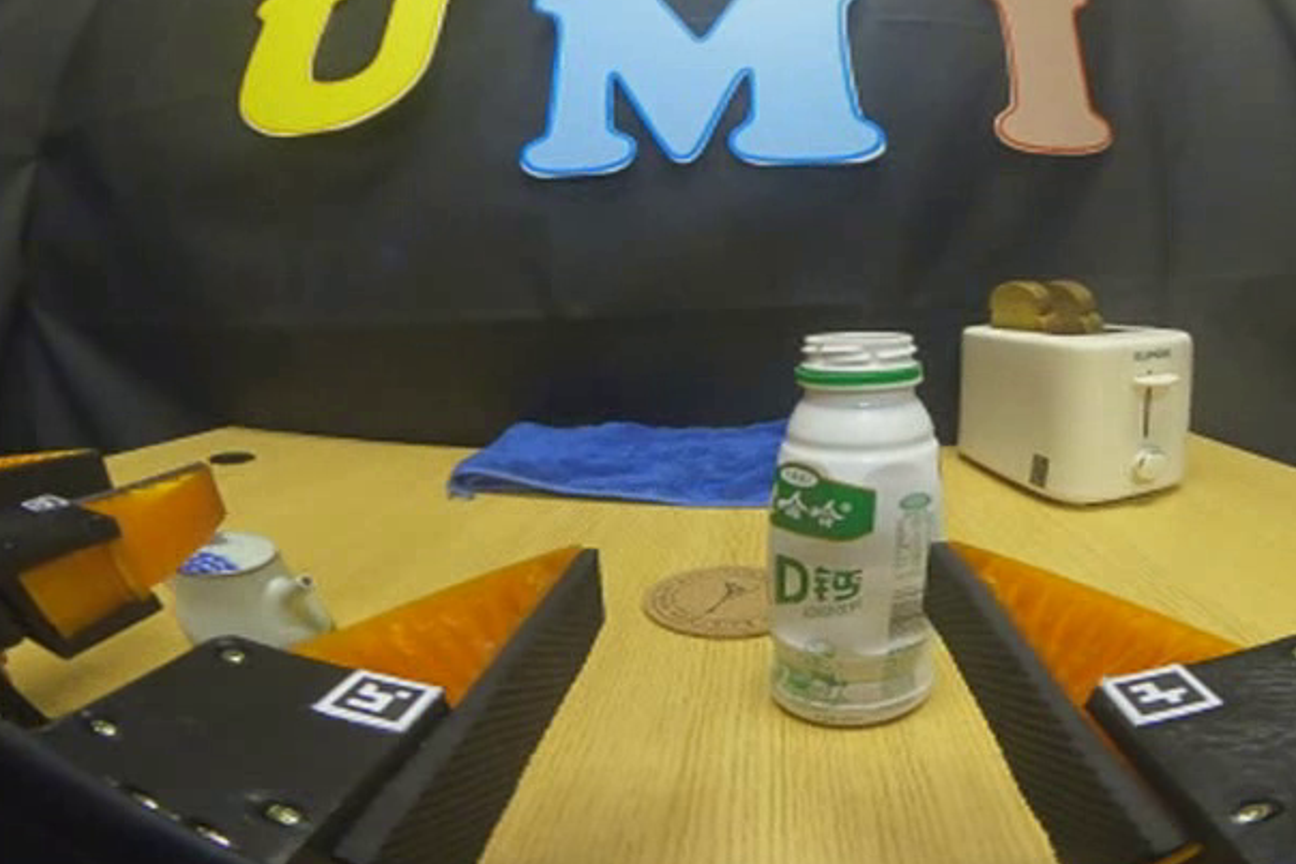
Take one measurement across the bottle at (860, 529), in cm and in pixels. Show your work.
Physical size ≈ 5.5 cm
Edges: (769, 529), (943, 529)
Size in the image = 943 - 769 = 174 px
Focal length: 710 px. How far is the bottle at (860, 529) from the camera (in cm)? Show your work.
Depth = focal length × physical size / size in the image = 710 × 5.5 / 174 = 22.4 cm
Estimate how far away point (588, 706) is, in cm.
23.5
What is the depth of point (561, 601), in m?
0.122
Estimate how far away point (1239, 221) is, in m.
0.652
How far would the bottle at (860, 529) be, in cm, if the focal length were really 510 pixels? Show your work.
Depth = focal length × physical size / size in the image = 510 × 5.5 / 174 = 16.1 cm
